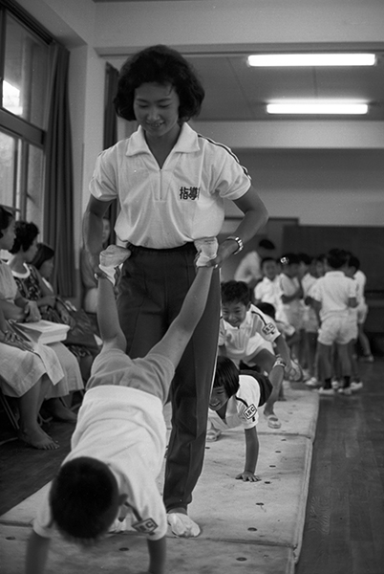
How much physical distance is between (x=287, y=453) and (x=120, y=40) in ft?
10.2

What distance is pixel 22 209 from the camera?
5.24 m

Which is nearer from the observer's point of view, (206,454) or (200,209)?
(200,209)

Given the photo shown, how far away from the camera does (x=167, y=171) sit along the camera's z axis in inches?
80.0

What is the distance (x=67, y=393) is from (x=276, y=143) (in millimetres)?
5620

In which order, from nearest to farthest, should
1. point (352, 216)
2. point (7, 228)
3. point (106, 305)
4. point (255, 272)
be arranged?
1. point (106, 305)
2. point (7, 228)
3. point (255, 272)
4. point (352, 216)

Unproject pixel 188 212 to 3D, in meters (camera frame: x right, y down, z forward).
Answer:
(-0.01, -0.19, 2.04)

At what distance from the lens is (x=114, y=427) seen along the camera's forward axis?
161 cm

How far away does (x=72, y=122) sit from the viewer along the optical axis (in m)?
5.46

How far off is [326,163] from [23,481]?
838 cm

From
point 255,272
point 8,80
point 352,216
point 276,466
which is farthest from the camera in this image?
point 352,216

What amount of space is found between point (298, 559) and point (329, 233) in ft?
26.9

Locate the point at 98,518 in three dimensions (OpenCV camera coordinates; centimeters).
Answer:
(-18, 43, 148)

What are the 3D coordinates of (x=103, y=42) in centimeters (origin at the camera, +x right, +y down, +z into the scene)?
(-60, -165, 529)

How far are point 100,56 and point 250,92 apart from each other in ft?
6.52

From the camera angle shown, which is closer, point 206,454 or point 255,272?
point 206,454

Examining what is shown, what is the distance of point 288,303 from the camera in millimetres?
6766

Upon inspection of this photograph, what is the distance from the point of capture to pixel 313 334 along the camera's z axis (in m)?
7.02

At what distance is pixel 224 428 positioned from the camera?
338cm

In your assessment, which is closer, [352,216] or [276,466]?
[276,466]

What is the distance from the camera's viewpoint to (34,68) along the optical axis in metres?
5.27

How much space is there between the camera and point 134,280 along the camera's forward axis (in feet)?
6.91

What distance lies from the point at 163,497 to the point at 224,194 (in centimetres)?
90
